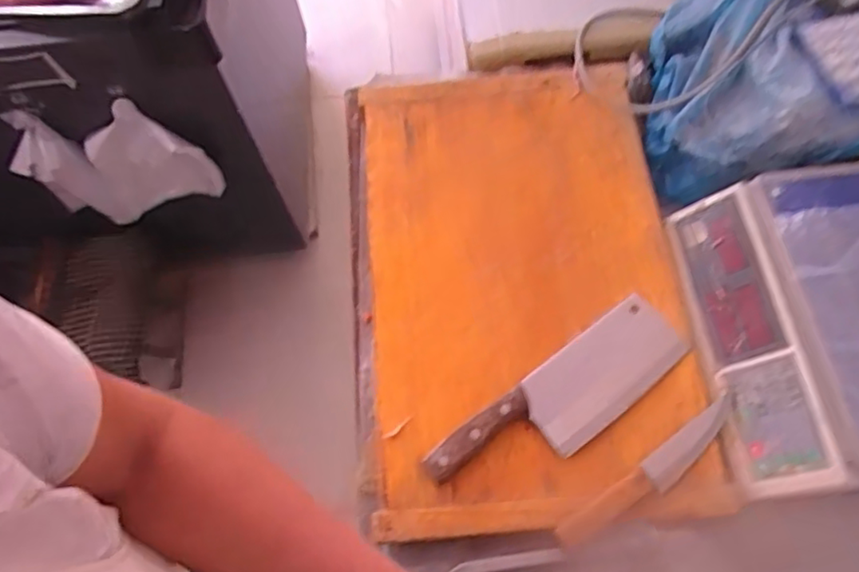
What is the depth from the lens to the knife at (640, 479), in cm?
64.3
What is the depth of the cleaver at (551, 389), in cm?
67.6
